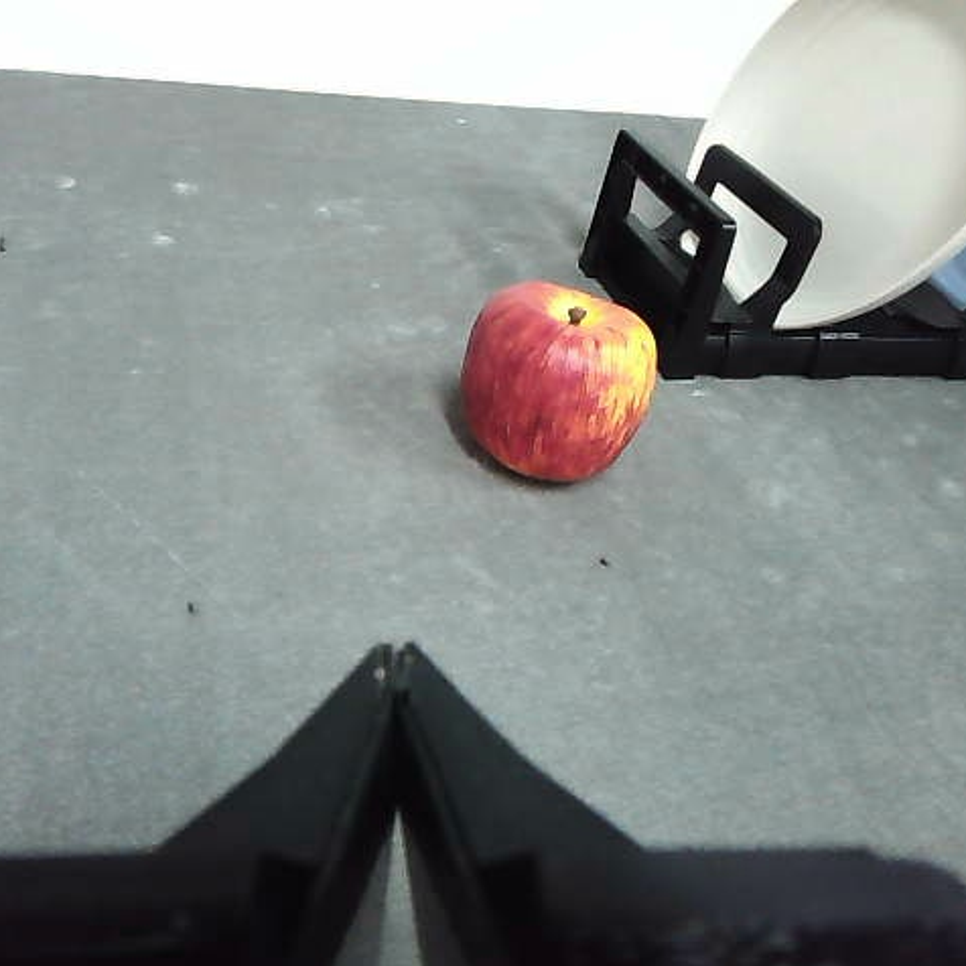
is the apple @ column 557, row 374 thinner than 0.031m across
Yes or no?
No

What distance is there between the apple @ column 557, row 374 and the white plate @ column 881, row 110 (meters)? Number only.
0.28

Which of these two is further from the camera: the apple @ column 557, row 374, the white plate @ column 881, row 110?
white plate

